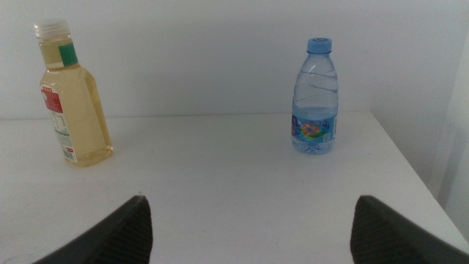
The real-world length of the juice bottle comes to approximately 207 millimetres.
The juice bottle sits 450 millimetres from the camera.
